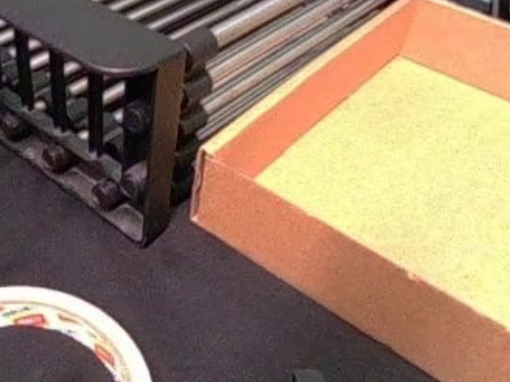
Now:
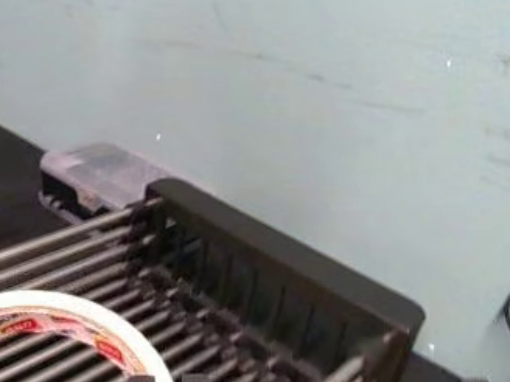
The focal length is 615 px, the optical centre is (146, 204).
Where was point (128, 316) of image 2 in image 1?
out of view
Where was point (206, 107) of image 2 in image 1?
out of view
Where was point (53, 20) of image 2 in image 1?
out of view
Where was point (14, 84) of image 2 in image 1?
out of view
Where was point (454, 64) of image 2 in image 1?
out of view
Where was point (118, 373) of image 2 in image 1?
[146, 5]
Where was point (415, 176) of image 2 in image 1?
out of view
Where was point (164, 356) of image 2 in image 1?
out of view
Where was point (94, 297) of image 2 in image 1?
out of view
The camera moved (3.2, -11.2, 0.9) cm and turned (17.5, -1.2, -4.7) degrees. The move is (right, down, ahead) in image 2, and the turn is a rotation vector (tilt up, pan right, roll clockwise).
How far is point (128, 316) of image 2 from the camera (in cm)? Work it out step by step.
In image 1: out of view, so can't triangulate
Depth ≈ 44.2 cm
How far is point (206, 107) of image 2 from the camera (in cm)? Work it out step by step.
In image 1: out of view, so can't triangulate
Depth ≈ 54.6 cm
